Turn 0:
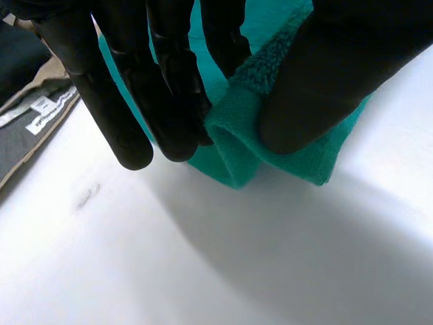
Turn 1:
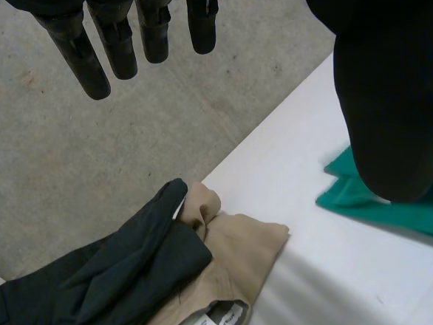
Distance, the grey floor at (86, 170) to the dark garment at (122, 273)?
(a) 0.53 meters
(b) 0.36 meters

(b) 0.36 meters

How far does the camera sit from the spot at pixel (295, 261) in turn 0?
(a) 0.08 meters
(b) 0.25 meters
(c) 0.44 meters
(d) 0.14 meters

(d) 0.14 meters

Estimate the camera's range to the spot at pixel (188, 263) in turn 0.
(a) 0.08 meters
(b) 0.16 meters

(b) 0.16 meters

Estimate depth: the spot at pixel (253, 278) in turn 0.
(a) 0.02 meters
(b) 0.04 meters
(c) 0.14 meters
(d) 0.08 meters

(c) 0.14 meters

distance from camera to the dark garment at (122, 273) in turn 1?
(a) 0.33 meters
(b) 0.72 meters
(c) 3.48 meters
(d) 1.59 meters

(a) 0.33 meters

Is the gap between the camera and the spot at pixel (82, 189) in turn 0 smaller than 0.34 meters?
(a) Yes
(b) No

(a) Yes

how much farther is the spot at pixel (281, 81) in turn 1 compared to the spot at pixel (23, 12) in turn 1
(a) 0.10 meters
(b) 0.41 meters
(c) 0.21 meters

(c) 0.21 meters

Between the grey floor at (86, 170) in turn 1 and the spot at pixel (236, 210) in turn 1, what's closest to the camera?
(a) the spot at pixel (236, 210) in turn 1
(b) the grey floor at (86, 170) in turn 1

(a) the spot at pixel (236, 210) in turn 1

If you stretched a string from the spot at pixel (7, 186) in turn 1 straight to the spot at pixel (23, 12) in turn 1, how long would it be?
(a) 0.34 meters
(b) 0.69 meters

(a) 0.34 meters

